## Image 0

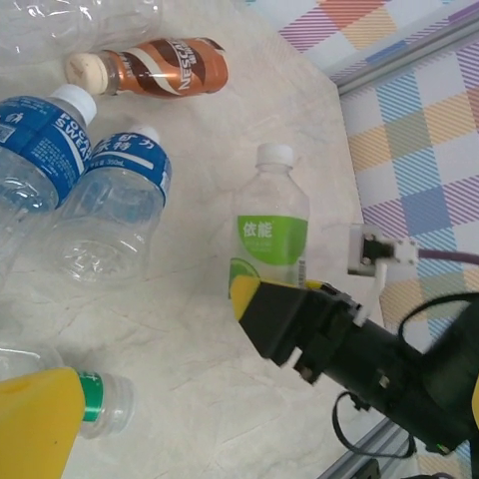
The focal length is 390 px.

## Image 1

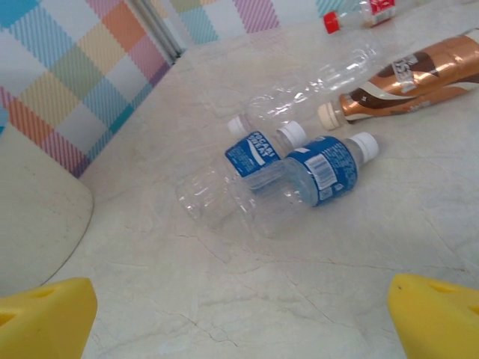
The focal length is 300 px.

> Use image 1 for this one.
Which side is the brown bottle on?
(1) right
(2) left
1
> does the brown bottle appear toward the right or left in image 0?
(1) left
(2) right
1
